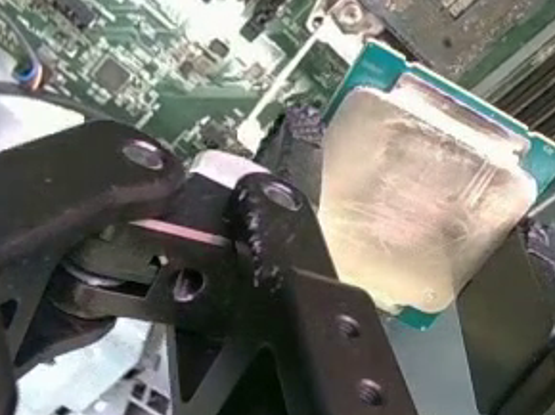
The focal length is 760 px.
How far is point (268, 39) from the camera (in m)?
0.293
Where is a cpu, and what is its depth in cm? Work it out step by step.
Location: (427, 180)
Edges: (327, 108), (494, 248)
Size in the image = √((494 - 327)² + (248 - 108)²) = 218 px
Actual size ≈ 4.4 cm
Distance from the camera = focal length · actual size / size in the image = 760 · 4.4 / 218 = 15.3 cm
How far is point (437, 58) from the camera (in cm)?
29.3
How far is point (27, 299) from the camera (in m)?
0.088
